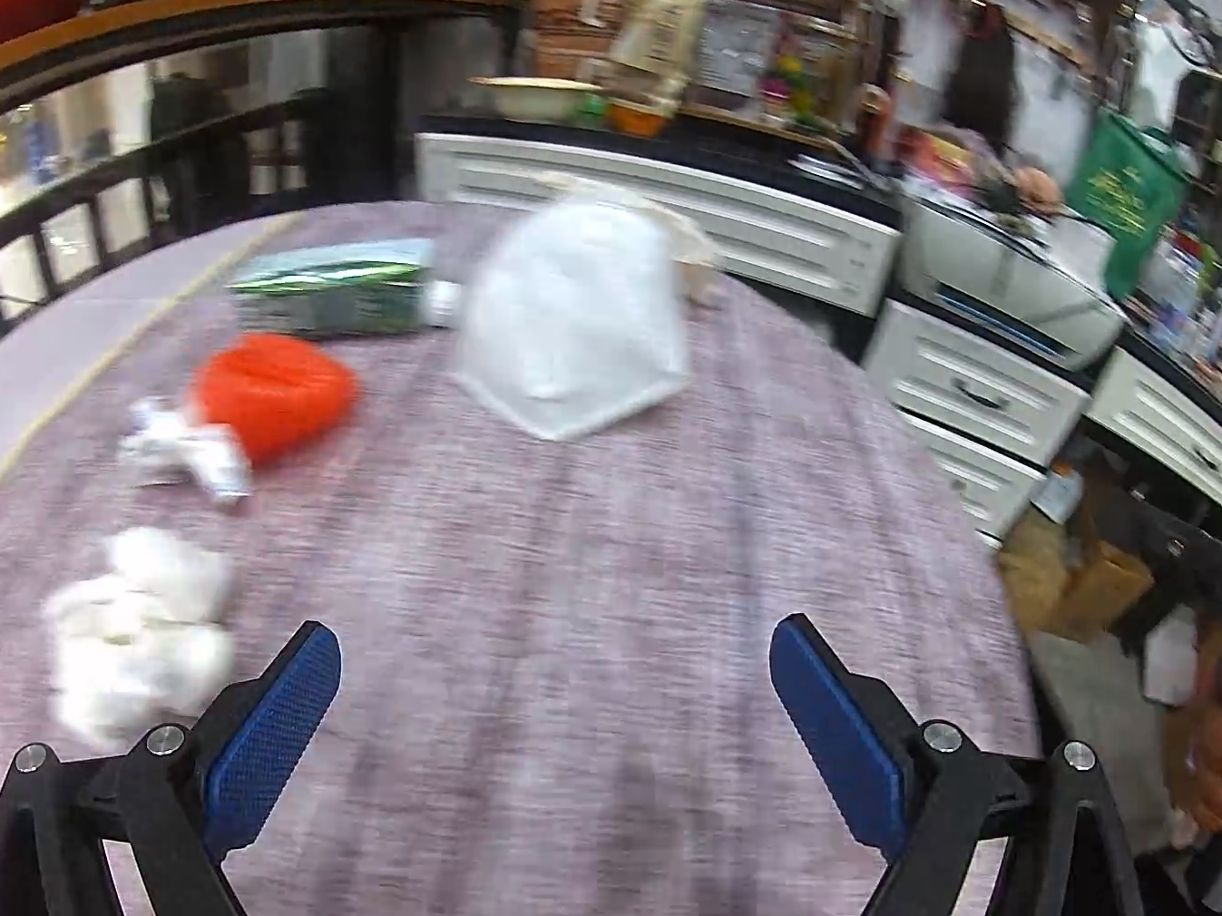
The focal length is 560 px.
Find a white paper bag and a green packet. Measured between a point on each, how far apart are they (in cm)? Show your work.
White paper bag: pixel (571, 331), depth ≈ 23.9 cm
Green packet: pixel (337, 295), depth ≈ 28.3 cm
Gap across the image ≈ 13.3 cm
Depth gap = 28.3 - 23.9 = 4.4 cm
Total distance = sqrt(gap across the image^2 + depth gap^2) = sqrt(13.3^2 + 4.4^2) = 14.0 cm
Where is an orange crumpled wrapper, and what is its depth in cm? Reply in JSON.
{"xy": [273, 394], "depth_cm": 20.5}
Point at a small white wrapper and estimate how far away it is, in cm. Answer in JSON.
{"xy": [182, 449], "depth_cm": 19.8}
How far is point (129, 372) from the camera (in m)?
0.282
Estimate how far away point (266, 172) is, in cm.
117.8
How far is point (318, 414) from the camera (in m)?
0.223
